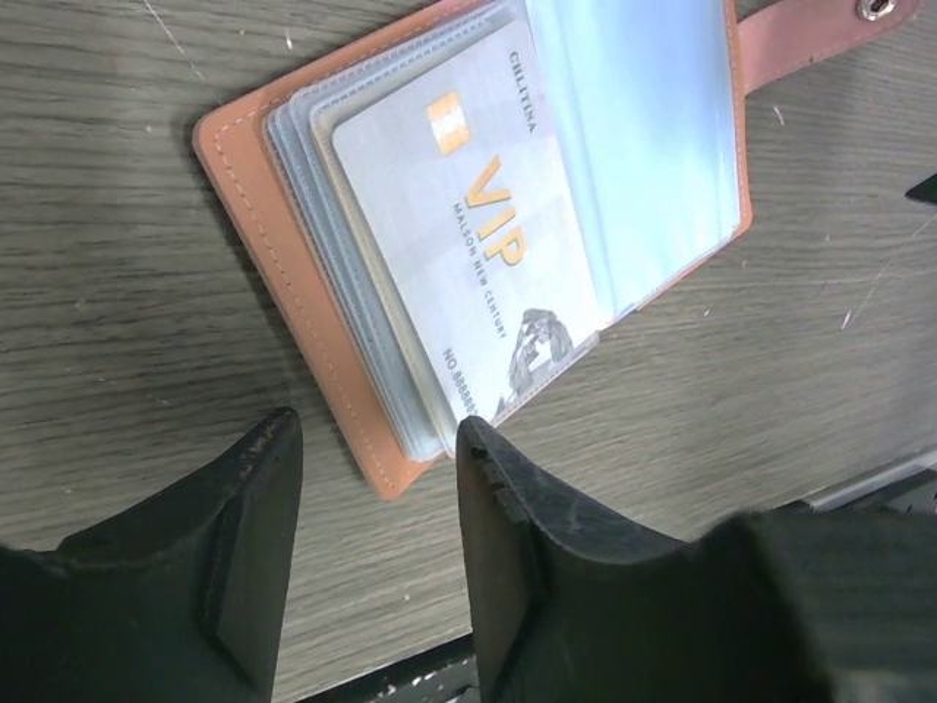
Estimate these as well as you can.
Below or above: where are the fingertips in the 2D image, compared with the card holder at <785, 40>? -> Below.
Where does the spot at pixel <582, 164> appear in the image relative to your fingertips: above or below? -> Above.
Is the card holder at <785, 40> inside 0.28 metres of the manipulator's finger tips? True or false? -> True.
